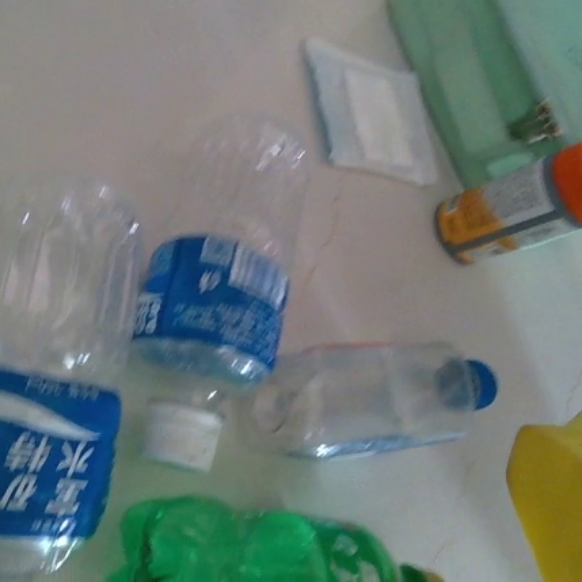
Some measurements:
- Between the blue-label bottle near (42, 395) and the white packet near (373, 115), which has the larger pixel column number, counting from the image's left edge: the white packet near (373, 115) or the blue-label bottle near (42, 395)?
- The white packet.
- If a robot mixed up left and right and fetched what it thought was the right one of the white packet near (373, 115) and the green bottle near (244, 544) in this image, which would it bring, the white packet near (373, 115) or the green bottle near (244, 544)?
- The green bottle.
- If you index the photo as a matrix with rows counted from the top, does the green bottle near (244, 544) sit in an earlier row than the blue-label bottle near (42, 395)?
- No.
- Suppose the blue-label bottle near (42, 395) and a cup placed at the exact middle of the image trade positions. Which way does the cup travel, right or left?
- Left.
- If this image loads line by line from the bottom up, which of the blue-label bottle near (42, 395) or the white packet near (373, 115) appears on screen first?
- The blue-label bottle.
